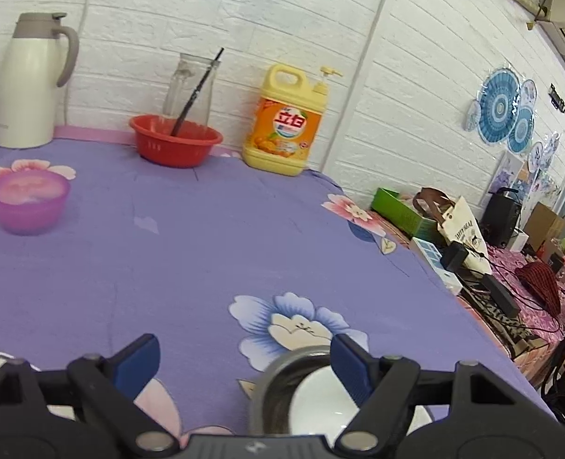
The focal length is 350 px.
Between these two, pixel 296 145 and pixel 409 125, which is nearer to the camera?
pixel 296 145

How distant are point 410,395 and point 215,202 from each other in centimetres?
48.5

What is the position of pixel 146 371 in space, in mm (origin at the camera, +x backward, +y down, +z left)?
(-115, 52, 50)

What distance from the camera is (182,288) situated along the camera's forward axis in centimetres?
33.4

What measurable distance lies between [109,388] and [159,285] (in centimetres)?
26.4

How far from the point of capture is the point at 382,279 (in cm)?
49.0

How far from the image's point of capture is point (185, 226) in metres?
0.44

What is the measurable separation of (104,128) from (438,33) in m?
0.96

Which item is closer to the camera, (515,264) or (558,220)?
(515,264)

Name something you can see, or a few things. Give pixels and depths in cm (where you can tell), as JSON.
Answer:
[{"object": "translucent purple plastic bowl", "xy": [29, 202]}, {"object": "bench", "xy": [201, 244], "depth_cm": 41.8}, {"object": "stainless steel bowl", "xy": [271, 389], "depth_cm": 20.9}, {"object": "white ceramic bowl", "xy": [318, 405], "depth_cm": 19.8}]

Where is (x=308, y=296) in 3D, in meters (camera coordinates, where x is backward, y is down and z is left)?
(-0.397, 0.076, -0.030)

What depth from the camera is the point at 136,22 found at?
1.933ft

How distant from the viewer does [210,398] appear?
0.23m

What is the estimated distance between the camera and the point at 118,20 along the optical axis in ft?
1.87

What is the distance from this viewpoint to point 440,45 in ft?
2.89

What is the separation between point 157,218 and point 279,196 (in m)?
0.26

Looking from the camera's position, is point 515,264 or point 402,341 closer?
point 402,341

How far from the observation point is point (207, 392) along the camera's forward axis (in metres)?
0.24
